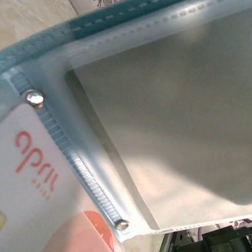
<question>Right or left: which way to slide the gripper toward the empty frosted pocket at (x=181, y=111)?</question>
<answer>right</answer>
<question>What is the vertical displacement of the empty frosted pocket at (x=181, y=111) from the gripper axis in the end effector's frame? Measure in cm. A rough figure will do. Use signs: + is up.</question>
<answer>+4</answer>
